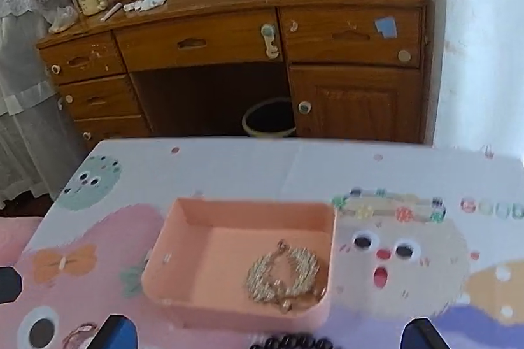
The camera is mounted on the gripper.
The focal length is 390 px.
Query: Do you know how wide the peach tray is? Tell me briefly.
Result: The peach tray measures 18.2 centimeters across.
Query: Give the depth of the peach tray relative to the camera. Tell me briefly.
Result: The distance between the lens and the peach tray is 43.4 centimeters.
